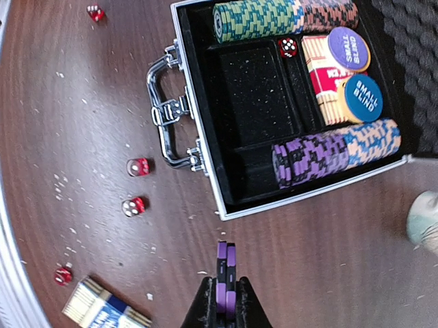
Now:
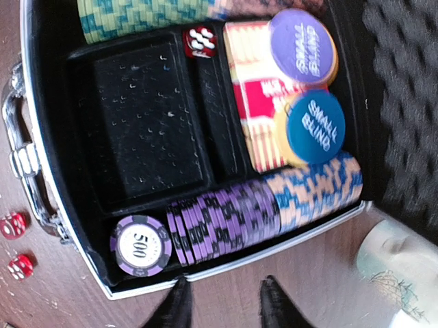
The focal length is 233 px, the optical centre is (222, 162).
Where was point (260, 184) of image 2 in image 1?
[333, 131]
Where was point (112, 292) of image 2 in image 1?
[227, 212]
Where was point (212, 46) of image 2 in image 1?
[295, 50]
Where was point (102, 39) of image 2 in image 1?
[231, 39]
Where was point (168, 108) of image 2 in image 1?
[270, 86]
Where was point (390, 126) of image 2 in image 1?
[412, 96]
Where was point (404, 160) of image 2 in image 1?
[426, 117]
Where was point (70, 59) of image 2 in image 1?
[208, 49]
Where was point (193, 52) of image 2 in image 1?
[284, 53]
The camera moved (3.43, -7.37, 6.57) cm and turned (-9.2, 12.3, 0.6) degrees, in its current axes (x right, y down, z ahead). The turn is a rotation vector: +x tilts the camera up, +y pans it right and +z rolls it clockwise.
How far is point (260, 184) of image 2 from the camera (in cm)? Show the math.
In image 1: (333, 131)
Lens distortion: too large to triangulate
Depth by eye ≈ 13.6 cm
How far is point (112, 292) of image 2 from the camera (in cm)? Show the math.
In image 1: (227, 212)
Lens distortion: too large to triangulate
Depth by eye ≈ 12.3 cm
